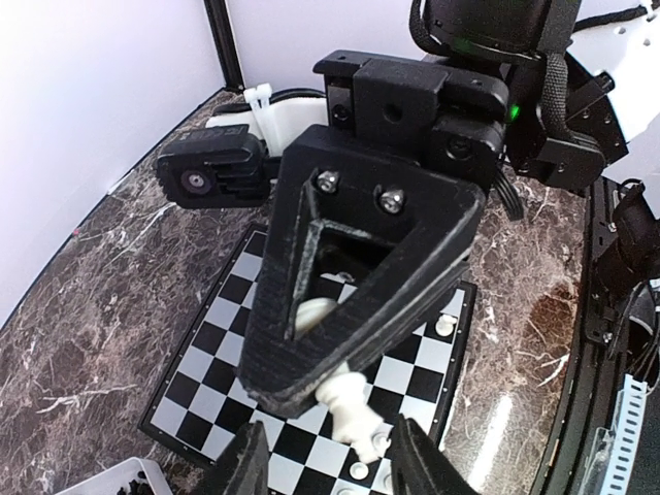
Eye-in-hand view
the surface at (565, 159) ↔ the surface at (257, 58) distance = 67.6 cm
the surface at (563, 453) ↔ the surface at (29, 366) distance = 66.2 cm
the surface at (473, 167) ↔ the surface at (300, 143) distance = 5.4 cm
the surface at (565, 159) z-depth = 15.0 cm
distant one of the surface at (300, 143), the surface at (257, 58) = the surface at (257, 58)
